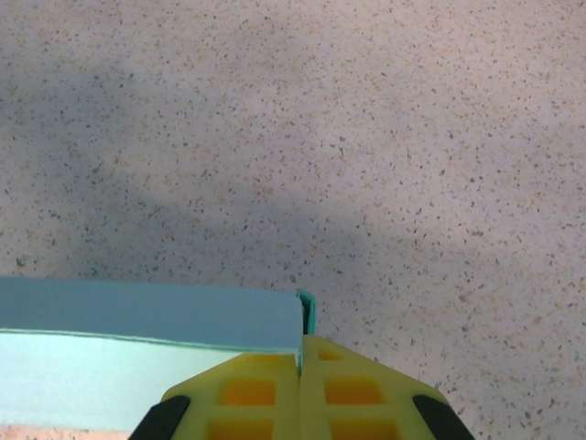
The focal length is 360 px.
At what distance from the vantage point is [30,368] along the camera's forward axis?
0.350 ft

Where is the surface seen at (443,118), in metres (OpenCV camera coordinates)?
(0.109, -0.077, 0.260)

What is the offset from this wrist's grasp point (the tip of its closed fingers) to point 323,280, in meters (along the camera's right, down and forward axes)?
(0.016, -0.001, 0.122)

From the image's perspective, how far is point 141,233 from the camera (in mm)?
226

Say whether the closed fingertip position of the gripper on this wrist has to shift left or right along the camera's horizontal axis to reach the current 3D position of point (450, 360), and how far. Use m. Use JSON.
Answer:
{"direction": "right", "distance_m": 0.085}

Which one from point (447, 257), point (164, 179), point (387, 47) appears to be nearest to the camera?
point (447, 257)

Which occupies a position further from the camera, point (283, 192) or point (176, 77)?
point (176, 77)

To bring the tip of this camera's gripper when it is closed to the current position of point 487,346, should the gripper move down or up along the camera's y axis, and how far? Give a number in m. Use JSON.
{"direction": "down", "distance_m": 0.035}

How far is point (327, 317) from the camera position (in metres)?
0.206

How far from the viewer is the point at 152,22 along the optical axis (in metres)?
0.297

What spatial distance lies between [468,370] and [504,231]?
0.298 feet

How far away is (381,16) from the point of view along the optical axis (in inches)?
11.83

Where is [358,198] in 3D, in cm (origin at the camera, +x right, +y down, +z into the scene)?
(4.2, -1.7, 23.6)

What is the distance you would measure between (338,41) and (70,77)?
0.696 ft

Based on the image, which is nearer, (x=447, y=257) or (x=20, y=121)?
(x=447, y=257)

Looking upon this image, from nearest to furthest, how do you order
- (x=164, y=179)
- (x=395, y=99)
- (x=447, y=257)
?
1. (x=447, y=257)
2. (x=164, y=179)
3. (x=395, y=99)

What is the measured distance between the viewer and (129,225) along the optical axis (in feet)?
0.747

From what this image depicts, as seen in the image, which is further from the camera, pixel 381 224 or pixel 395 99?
pixel 395 99

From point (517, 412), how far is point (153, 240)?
0.228 metres

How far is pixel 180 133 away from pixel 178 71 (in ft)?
0.194

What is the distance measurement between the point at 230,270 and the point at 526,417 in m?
0.180

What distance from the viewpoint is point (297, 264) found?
0.219 m

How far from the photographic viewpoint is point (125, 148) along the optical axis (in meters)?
0.250

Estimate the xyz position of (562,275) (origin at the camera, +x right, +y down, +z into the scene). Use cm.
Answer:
(16.4, 3.2, 21.6)

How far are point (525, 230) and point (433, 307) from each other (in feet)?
0.269

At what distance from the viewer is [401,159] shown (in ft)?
0.811

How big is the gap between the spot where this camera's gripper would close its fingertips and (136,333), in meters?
0.043
